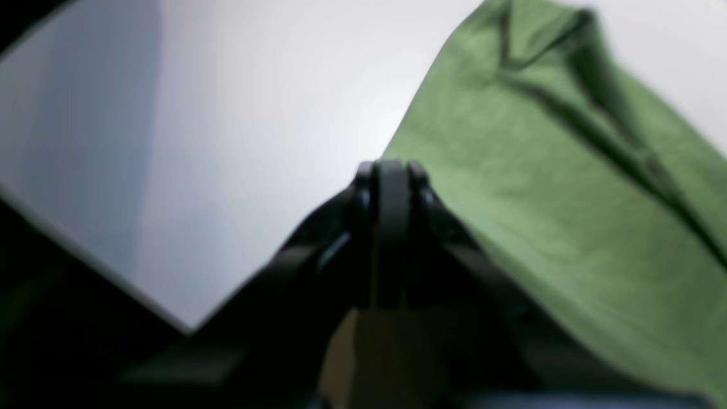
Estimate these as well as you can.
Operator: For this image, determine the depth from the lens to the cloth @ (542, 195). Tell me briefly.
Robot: Estimated at 260 millimeters.
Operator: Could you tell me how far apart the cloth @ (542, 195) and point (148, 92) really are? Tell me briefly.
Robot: Straight line: 284 millimeters.
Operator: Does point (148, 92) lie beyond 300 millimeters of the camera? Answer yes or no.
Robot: no
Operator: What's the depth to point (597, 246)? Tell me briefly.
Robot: Roughly 258 millimeters from the viewpoint.
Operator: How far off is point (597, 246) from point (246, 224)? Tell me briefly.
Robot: Just about 255 millimeters.
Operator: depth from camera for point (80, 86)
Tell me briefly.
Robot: That's 223 millimeters.
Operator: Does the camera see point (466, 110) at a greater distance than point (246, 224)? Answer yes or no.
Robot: yes
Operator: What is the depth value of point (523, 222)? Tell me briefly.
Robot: Its depth is about 255 millimeters.
